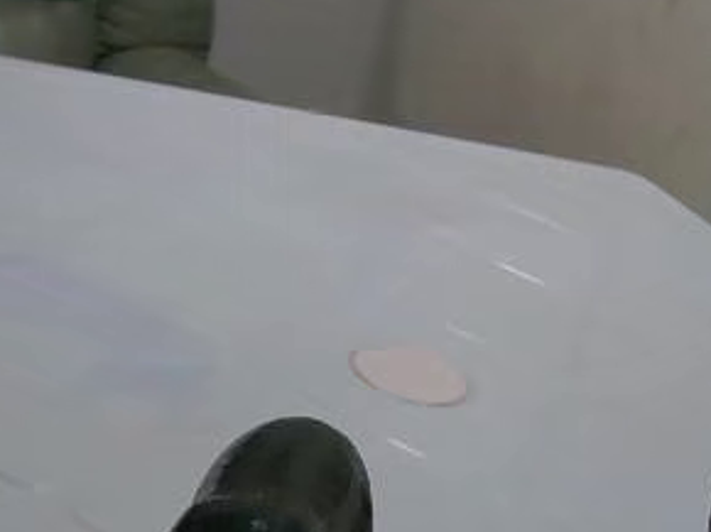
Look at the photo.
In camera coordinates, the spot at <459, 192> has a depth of 74 cm.
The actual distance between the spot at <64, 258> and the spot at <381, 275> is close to 16 cm.
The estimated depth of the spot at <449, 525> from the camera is 33 cm.
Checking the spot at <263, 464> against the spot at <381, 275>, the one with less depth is the spot at <263, 464>.
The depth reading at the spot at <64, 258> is 45 cm.
